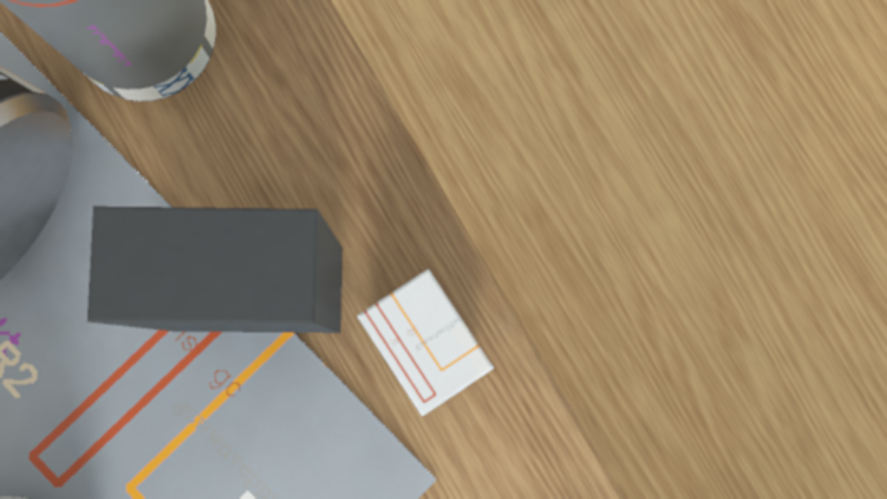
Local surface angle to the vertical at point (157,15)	0 deg
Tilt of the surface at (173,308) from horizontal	0 deg
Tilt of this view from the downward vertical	7 deg
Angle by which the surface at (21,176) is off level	90 deg
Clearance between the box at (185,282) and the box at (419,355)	11 mm
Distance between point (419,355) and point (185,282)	68 mm
